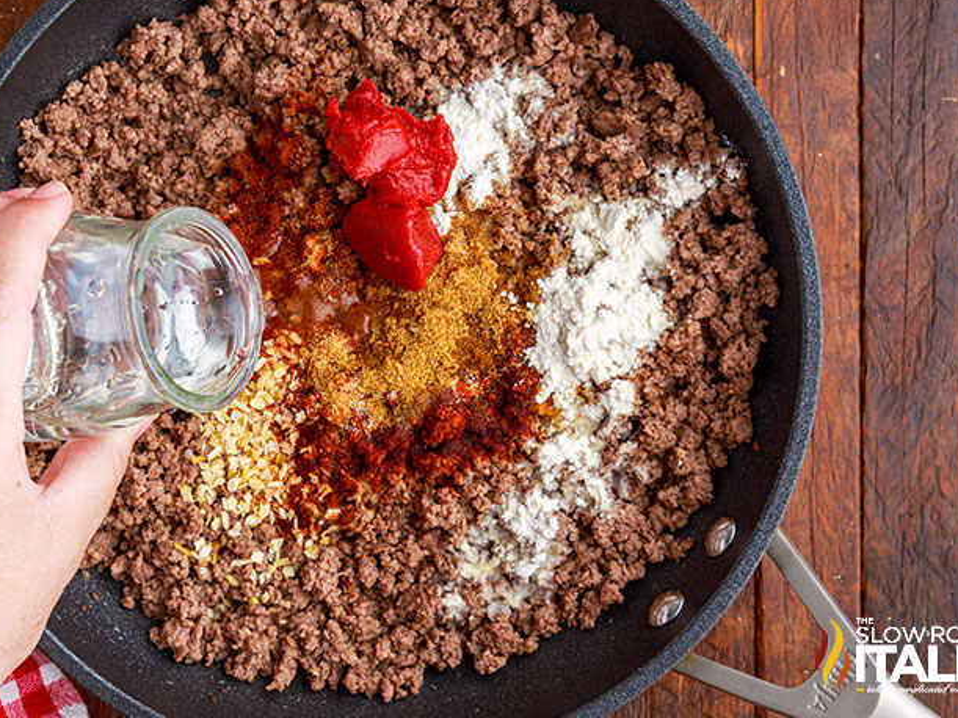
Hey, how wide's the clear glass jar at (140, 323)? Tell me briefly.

6.7 cm

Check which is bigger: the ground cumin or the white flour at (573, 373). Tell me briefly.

In real life, the white flour.

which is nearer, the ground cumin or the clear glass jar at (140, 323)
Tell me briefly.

The closer one is the clear glass jar.

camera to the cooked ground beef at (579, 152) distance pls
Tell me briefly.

About 47.8 cm from the camera.

